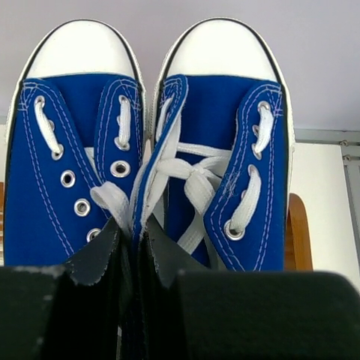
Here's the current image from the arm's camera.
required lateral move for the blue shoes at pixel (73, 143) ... left
